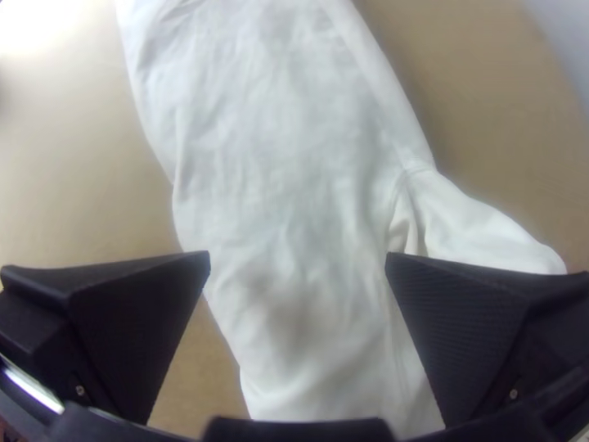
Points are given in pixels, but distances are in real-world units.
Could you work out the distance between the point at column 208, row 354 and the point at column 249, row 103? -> Around 16.9 cm
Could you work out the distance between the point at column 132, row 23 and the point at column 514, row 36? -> Around 33.3 cm
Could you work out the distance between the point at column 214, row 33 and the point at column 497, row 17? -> Around 25.9 cm
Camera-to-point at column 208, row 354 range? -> Around 18.1 cm
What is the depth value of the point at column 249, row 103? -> Around 14.1 cm
